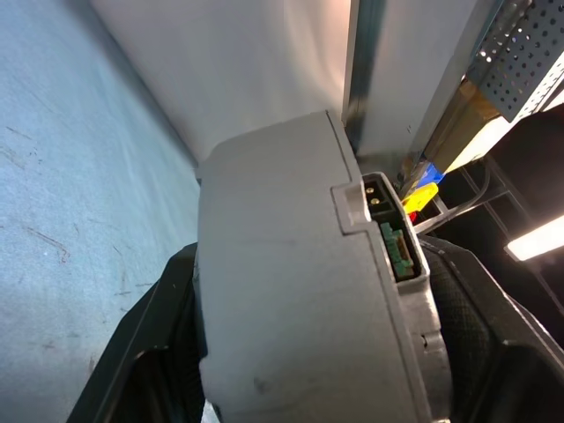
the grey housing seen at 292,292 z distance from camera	6 centimeters
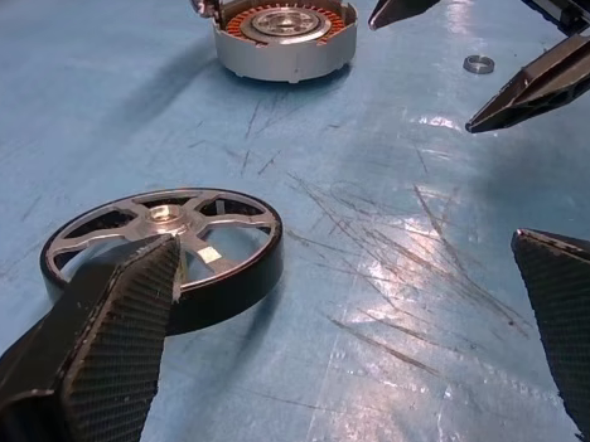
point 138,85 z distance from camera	32 centimeters
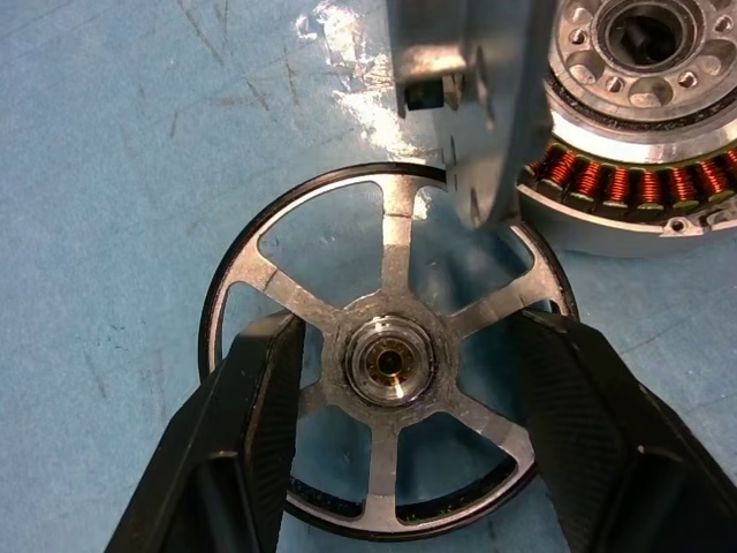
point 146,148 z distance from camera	15 centimeters
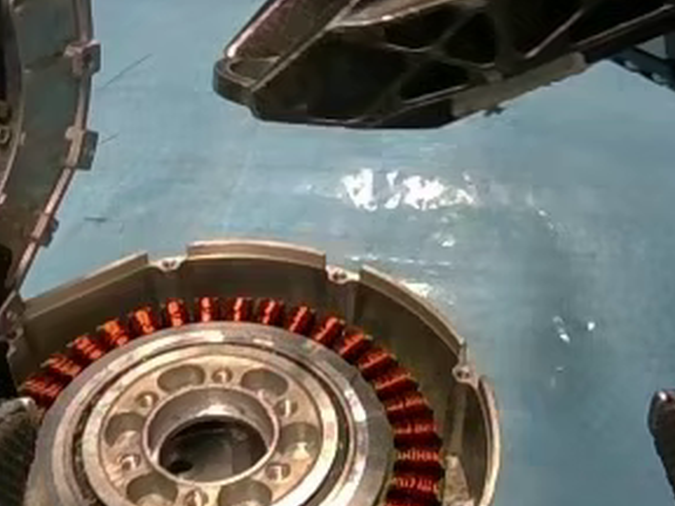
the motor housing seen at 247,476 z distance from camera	14 centimeters
